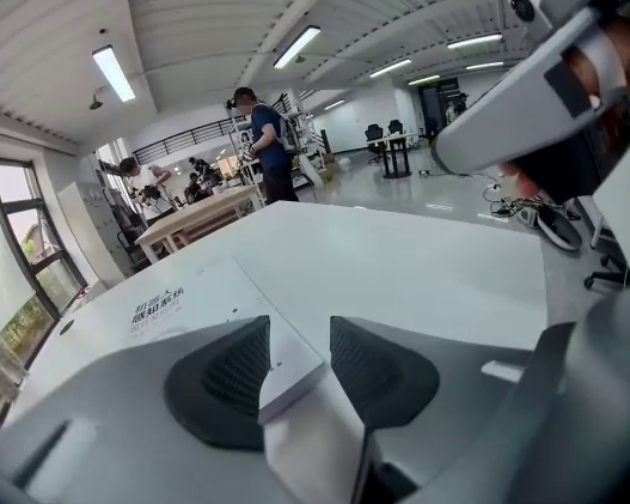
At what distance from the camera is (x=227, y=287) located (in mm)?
212

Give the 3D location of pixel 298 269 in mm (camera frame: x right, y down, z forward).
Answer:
(-20, 22, 220)

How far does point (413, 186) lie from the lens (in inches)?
102.90

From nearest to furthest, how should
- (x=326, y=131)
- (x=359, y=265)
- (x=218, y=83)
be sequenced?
(x=359, y=265), (x=218, y=83), (x=326, y=131)

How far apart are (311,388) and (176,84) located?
13.937 ft

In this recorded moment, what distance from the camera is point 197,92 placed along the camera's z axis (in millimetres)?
2486

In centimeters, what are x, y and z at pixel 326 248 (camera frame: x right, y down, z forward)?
(1.6, -0.5, 24.7)

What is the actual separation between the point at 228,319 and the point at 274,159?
1.54 m

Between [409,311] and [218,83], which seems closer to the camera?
[409,311]

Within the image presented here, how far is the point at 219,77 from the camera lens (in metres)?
2.27

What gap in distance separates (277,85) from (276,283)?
529.9 cm

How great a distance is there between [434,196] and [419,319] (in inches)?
101.80

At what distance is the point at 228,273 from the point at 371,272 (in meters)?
0.19

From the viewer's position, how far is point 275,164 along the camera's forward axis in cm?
143.3

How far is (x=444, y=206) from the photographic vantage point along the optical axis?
183.3 centimetres

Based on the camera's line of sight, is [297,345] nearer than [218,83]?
Yes

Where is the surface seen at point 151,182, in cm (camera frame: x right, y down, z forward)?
(-196.3, -79.4, 157.0)

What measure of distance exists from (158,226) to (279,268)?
1.47m

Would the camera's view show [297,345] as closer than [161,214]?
Yes

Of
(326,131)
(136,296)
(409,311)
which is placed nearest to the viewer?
(409,311)

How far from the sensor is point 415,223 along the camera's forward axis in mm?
237

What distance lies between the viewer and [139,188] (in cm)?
150.5

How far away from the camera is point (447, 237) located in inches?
7.55
